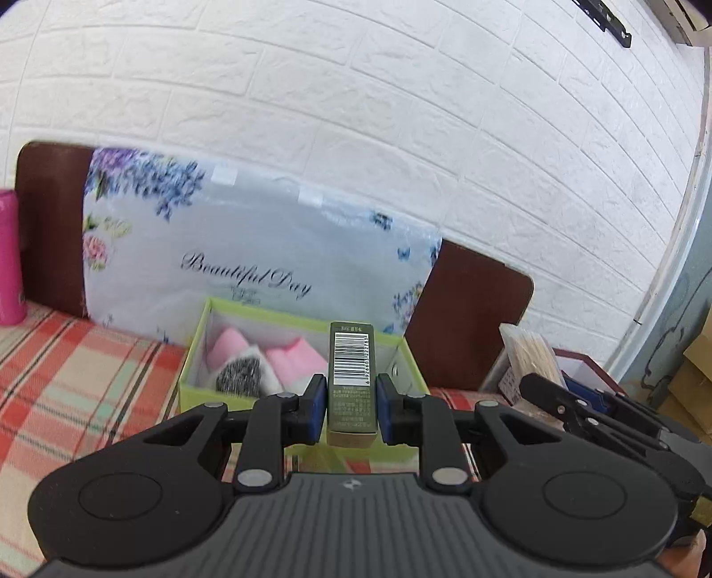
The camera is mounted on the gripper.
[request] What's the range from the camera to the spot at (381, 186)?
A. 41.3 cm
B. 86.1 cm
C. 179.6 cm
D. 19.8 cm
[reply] A.
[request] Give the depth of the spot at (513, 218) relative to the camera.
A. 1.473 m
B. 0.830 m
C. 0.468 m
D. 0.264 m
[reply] C.
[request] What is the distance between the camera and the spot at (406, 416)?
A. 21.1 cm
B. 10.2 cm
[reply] B.
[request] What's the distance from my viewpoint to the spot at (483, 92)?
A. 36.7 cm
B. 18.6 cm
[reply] A.
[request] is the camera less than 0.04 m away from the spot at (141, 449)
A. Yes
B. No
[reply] B.
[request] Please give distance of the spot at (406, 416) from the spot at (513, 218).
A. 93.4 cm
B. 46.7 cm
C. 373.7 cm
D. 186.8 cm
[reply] B.
